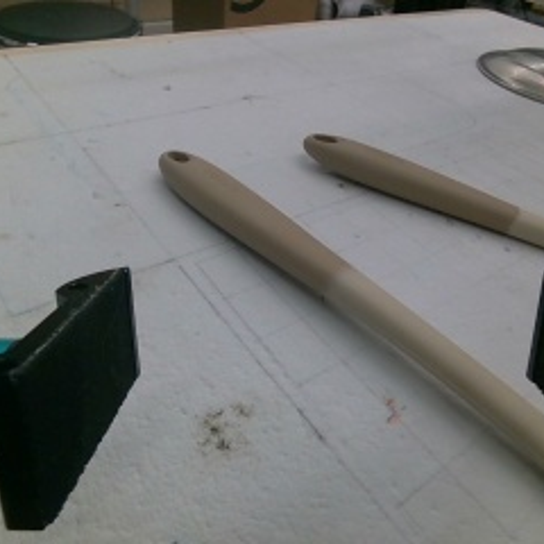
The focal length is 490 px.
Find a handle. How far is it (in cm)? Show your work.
Position in the image: (354, 159)
Opposite edges: (304, 141), (512, 220)
Span in pixels = √((512 − 304)² + (220 − 141)²) = 222 px
Actual span ≈ 11.4 cm
Distance from the camera = focal length × actual span / span in pixels = 490 × 11.4 / 222 = 25.2 cm
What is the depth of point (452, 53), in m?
0.482
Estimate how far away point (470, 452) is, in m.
0.152
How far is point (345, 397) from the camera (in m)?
0.162
